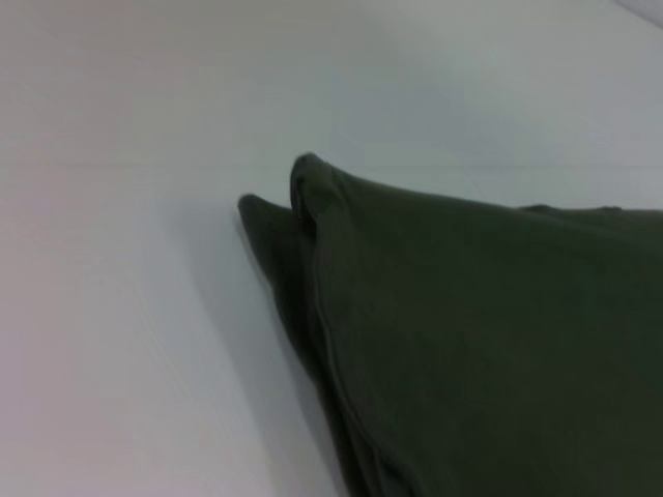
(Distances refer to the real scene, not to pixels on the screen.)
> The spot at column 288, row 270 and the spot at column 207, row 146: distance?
It's about 12.1 cm.
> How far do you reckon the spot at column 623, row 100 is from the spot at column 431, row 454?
Estimated: 55.7 cm.
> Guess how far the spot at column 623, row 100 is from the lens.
Roughly 67.0 cm from the viewpoint.
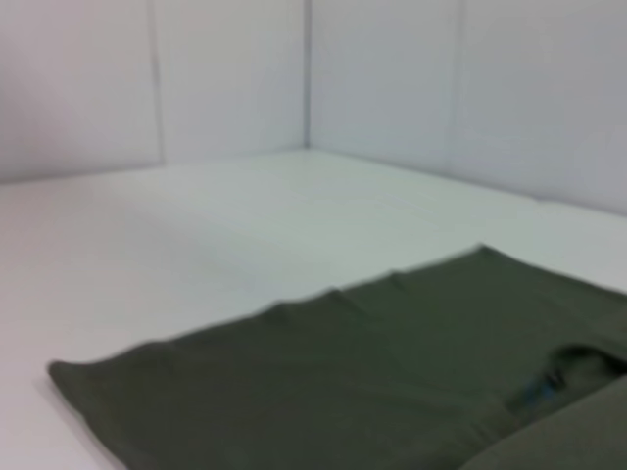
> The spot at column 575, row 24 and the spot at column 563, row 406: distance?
It's about 71.6 cm.
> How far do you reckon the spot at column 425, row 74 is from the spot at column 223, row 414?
Estimated: 91.5 cm.
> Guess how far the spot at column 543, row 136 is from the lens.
Roughly 100.9 cm from the viewpoint.
